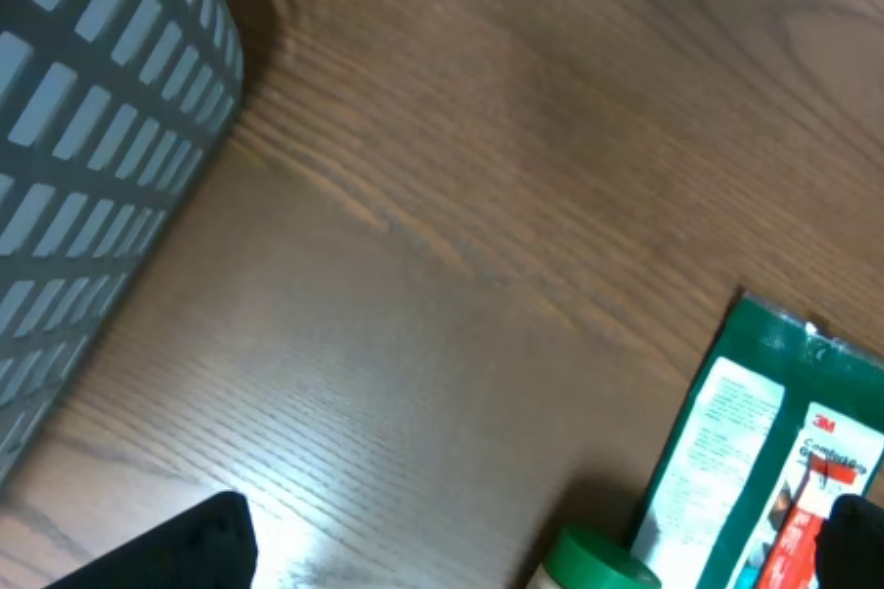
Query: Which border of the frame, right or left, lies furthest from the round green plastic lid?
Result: left
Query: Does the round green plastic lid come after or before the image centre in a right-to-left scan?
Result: before
